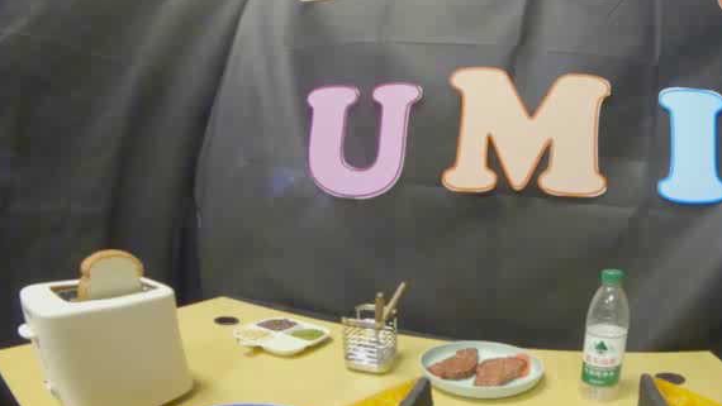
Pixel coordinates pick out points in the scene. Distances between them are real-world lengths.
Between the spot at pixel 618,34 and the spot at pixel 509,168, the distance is 48 cm.
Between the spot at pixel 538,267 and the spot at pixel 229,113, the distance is 100 cm.
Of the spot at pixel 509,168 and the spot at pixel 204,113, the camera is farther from the spot at pixel 204,113.
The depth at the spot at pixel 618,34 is 79 cm.
